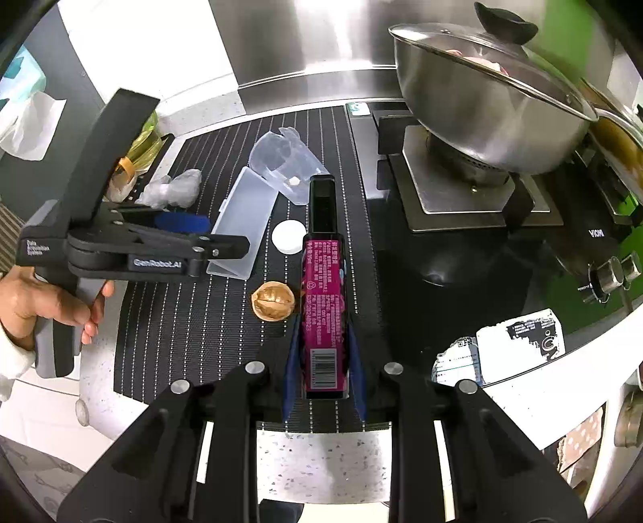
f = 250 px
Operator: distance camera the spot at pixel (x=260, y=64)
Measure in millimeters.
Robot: ~307 mm.
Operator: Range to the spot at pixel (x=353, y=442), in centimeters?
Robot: ~15.4 cm.
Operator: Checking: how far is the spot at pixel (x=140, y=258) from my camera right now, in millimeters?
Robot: ~105 mm.
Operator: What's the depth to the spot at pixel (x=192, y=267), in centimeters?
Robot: ~12.8 cm.
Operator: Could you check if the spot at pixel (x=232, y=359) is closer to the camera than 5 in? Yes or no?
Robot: No.
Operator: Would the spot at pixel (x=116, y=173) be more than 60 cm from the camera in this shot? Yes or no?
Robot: No.
